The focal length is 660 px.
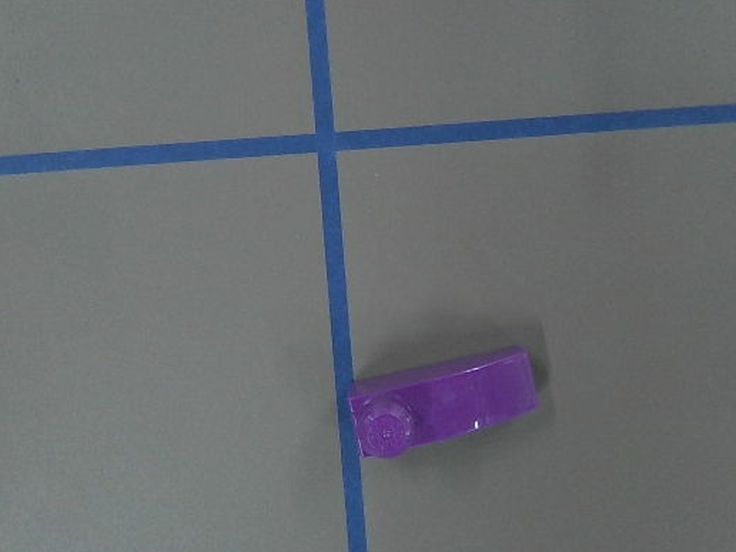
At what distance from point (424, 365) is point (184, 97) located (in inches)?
7.44

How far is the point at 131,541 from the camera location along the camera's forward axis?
35.9cm

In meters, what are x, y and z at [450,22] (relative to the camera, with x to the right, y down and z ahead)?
(0.043, -0.133, 0.347)

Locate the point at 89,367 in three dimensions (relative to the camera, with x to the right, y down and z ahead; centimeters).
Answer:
(-14.7, 4.8, 35.5)

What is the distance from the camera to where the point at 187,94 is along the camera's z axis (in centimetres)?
34.9

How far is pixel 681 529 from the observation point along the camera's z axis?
35.6 centimetres

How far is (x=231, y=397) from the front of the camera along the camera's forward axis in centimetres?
35.5

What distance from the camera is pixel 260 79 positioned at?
349 mm

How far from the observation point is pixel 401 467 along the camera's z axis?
1.170 feet

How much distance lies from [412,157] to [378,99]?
0.035 meters

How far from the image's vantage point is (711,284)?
351mm

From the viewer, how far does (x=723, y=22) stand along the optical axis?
345mm

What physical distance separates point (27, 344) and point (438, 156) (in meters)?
0.239

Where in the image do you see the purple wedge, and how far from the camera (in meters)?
[444,405], 0.319 meters

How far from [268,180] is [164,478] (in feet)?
0.552
